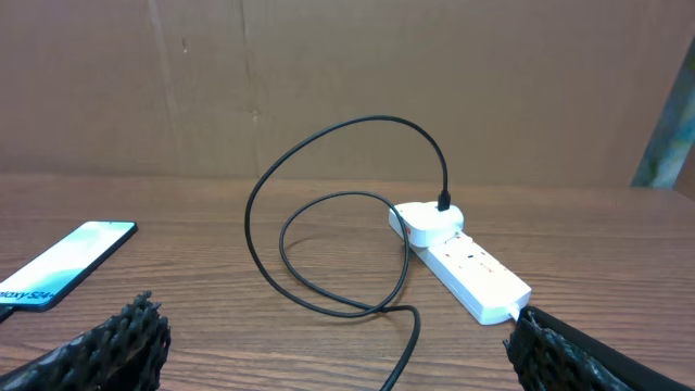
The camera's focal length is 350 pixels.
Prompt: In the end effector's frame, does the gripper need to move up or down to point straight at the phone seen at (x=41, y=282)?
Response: In the gripper's own frame, the vertical direction toward the phone seen at (x=41, y=282) is down.

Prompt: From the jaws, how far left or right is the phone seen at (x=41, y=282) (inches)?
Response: 12.6in left to line up with the phone seen at (x=41, y=282).

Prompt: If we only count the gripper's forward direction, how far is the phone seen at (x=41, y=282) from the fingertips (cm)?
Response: Around 22.2cm forward.

